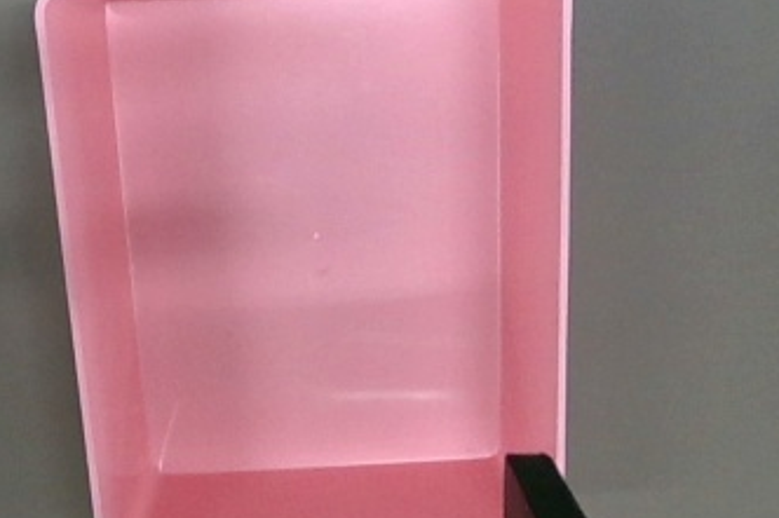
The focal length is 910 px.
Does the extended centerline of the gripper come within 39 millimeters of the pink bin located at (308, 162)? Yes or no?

Yes.

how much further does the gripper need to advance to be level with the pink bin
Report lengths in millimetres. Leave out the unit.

359

